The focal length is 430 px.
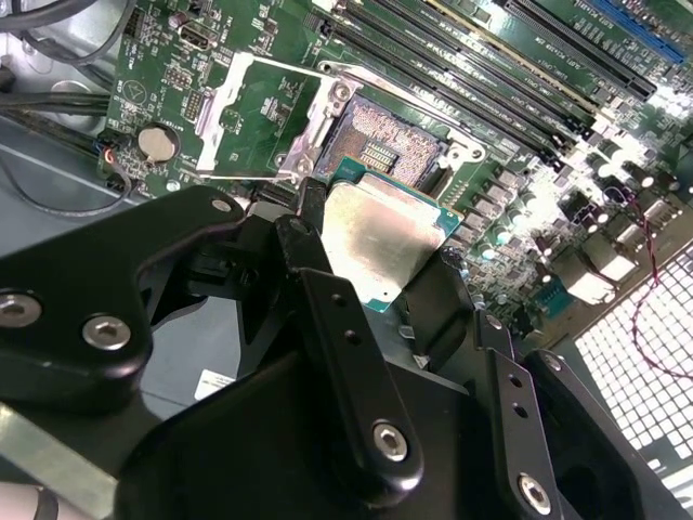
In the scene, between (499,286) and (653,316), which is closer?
(653,316)

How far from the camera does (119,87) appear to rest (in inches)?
8.83

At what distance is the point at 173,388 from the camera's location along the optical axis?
185mm

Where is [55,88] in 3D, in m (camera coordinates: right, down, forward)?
(-0.165, -0.097, 0.242)

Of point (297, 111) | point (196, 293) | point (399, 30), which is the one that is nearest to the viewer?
point (196, 293)

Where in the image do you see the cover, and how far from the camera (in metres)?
[255, 108], 0.229 metres

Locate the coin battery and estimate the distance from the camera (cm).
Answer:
(159, 141), 23.5 cm

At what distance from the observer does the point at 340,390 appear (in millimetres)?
68

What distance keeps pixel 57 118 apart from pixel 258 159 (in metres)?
0.124

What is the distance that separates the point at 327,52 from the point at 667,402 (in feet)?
0.786

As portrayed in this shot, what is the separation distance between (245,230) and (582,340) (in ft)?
0.789

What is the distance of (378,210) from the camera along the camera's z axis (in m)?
0.147

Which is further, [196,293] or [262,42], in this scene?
[262,42]

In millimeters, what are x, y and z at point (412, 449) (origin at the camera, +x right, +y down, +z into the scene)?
(10, 29, 64)

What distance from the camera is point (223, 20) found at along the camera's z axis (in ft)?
0.670

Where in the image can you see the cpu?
(379, 244)

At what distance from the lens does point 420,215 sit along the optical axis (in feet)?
0.491

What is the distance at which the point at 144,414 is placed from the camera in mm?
64

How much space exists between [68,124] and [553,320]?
0.333 meters

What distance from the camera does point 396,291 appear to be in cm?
16.3
